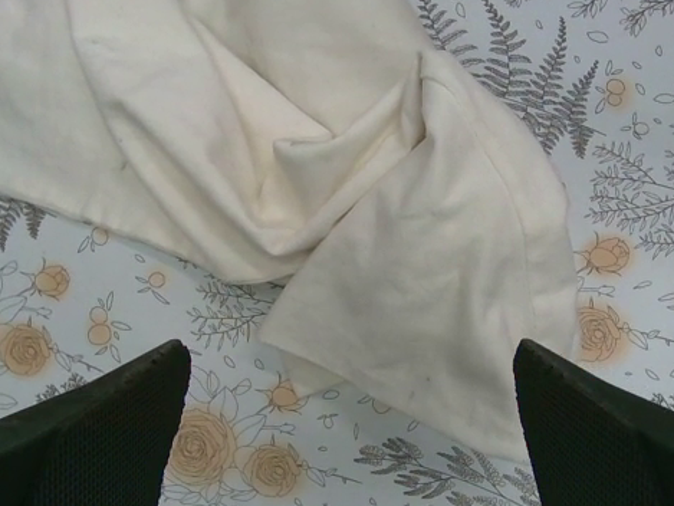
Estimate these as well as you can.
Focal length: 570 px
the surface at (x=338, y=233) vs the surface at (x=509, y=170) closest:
the surface at (x=509, y=170)
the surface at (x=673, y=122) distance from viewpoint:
273mm
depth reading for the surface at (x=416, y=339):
212mm
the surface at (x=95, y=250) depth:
300mm
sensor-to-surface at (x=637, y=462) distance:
81mm
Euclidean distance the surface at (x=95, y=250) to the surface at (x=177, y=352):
183mm
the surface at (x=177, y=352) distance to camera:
141mm
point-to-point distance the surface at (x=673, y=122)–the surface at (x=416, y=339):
177mm
